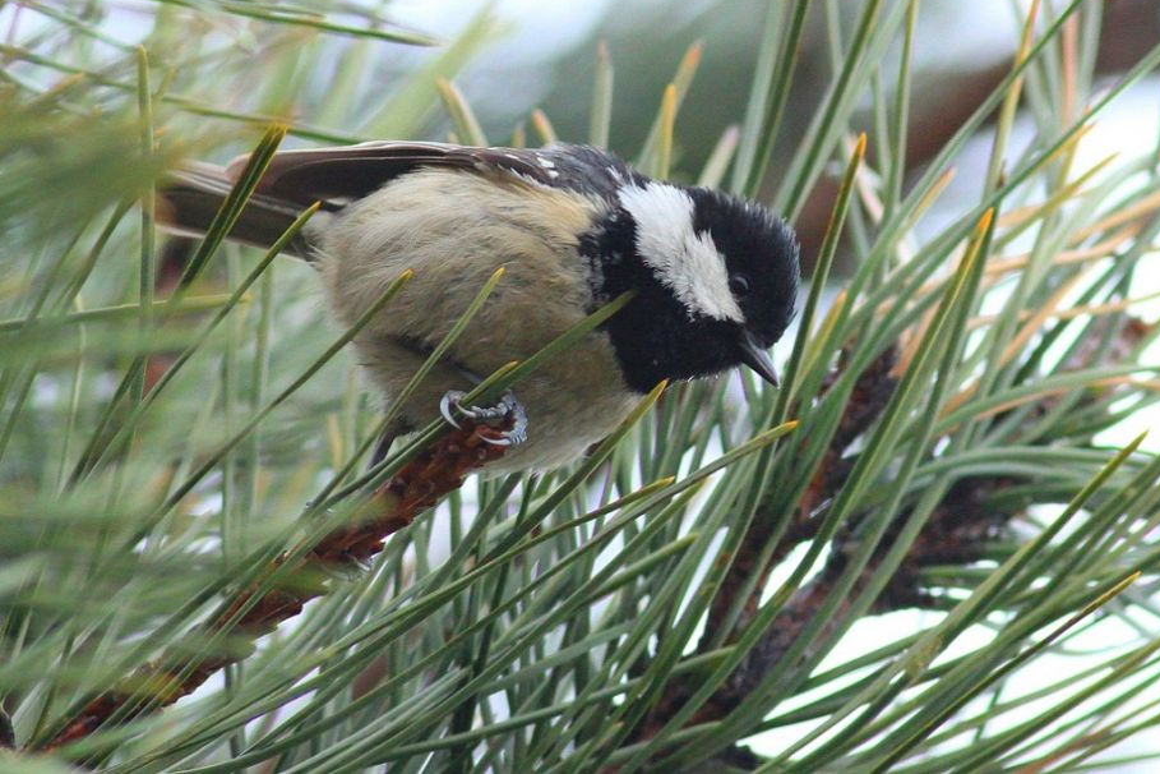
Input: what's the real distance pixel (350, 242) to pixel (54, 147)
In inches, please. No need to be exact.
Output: 6in or so.
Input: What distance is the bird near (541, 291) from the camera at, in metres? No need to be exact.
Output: Its depth is about 0.30m.
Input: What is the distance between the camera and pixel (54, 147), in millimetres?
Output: It's about 181mm away.
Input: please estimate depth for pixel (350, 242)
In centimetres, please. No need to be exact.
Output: It's 33cm away.
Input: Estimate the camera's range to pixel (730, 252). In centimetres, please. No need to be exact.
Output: Estimated at 32cm.
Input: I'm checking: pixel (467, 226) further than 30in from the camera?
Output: no
